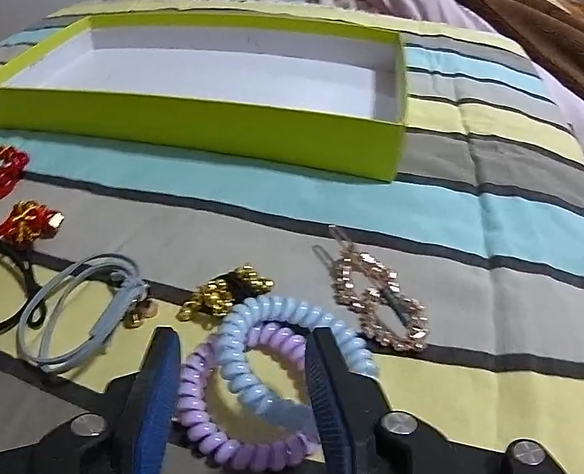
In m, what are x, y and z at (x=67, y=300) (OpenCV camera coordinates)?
(-0.089, 0.026, 0.159)

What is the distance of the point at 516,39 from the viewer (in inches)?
21.08

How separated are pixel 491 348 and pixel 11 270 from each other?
205 mm

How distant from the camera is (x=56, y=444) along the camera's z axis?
0.065 metres

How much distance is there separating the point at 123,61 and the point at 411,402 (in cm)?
33.2

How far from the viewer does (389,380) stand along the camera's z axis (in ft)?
0.476

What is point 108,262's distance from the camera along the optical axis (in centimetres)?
16.6

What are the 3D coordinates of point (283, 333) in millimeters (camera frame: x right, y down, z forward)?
(-2, 33, 150)

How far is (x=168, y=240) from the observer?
0.611 ft

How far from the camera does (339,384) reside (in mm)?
94

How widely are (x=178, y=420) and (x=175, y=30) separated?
12.59 inches

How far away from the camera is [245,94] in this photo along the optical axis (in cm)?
28.3

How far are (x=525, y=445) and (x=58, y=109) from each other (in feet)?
0.903

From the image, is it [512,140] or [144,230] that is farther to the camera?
[512,140]

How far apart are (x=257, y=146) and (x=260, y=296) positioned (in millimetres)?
99

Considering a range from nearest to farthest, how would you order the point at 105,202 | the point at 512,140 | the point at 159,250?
1. the point at 159,250
2. the point at 105,202
3. the point at 512,140

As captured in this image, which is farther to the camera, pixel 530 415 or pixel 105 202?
pixel 105 202

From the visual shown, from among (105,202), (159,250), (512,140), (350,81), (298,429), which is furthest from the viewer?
(350,81)

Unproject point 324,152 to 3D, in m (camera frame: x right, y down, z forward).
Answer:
(0.017, -0.042, 0.219)

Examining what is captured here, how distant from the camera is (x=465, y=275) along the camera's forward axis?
0.589 feet

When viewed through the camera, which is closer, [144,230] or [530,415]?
[530,415]

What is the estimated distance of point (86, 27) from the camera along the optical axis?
33.7cm

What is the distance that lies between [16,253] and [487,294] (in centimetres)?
20.5
